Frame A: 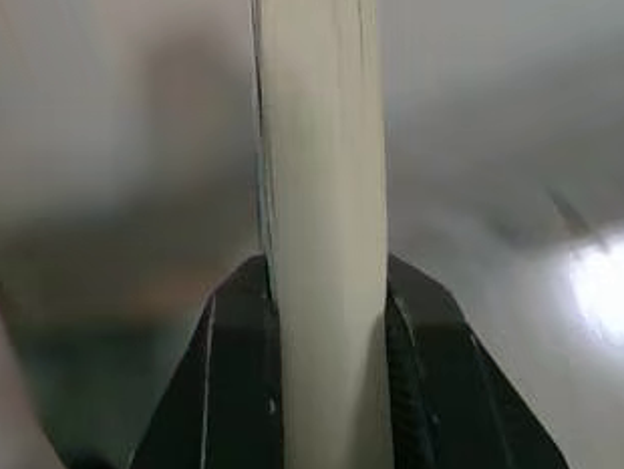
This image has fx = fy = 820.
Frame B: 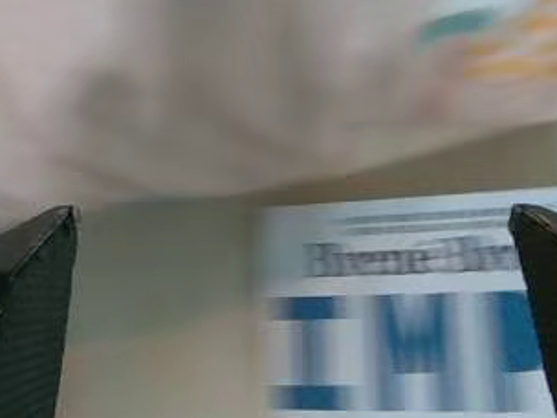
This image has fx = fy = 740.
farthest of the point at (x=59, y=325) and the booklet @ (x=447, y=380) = booklet @ (x=447, y=380)
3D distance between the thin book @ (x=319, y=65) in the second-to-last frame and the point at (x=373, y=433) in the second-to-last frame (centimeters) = 4.4
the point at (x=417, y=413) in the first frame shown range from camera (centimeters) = 7.7
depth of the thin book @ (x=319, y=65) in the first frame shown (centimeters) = 9.9
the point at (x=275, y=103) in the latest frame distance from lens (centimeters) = 23.2
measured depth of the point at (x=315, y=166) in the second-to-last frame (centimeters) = 9.4
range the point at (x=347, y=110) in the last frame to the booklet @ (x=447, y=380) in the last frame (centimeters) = 9.1
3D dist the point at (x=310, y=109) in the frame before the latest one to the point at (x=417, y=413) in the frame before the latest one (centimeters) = 3.8
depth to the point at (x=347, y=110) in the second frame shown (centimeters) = 24.4
